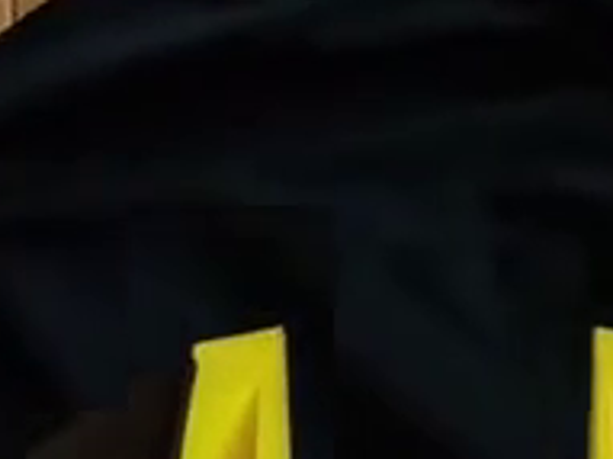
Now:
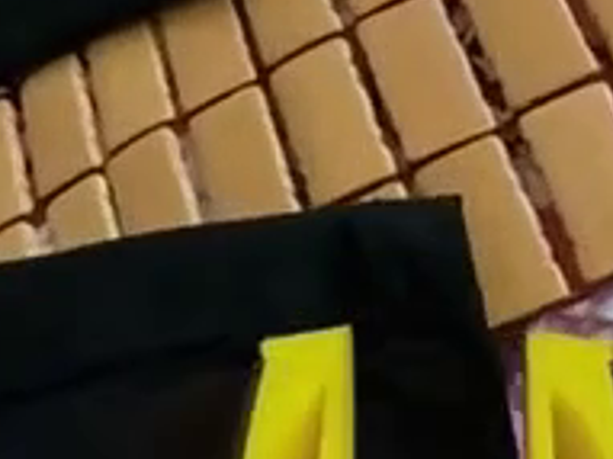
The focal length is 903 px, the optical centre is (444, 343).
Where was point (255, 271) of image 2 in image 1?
out of view
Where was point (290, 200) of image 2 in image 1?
out of view
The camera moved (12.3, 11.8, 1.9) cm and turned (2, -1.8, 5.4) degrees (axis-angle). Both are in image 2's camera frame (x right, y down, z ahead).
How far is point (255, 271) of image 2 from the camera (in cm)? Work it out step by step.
In image 1: out of view, so can't triangulate
Estimated depth ~ 20.4 cm
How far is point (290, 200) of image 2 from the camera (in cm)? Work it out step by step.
In image 1: out of view, so can't triangulate
Estimated depth ~ 21.3 cm
